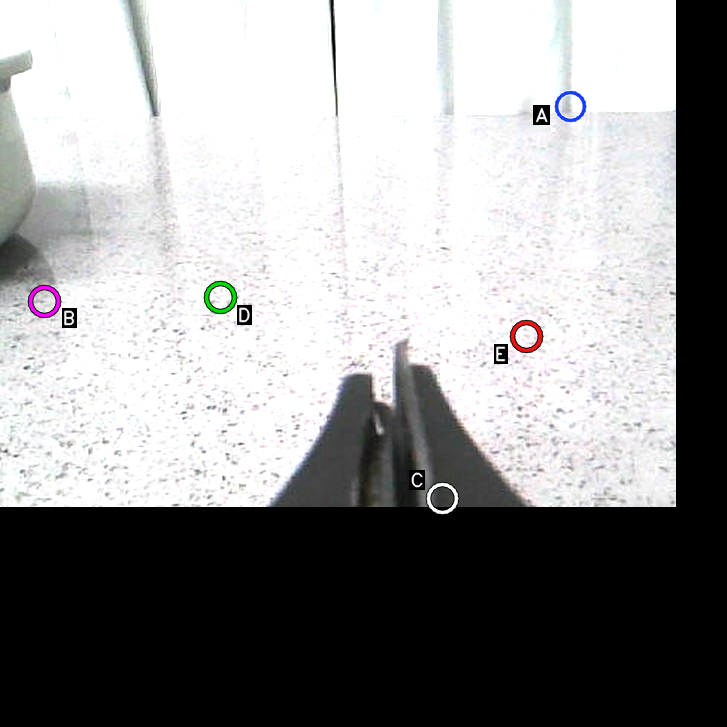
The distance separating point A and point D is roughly 49.9 cm.
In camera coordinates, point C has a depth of 7.8 cm.
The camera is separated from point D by 39.0 cm.
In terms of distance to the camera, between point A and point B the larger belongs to point A.
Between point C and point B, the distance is 35.7 cm.
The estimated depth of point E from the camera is 33.7 cm.
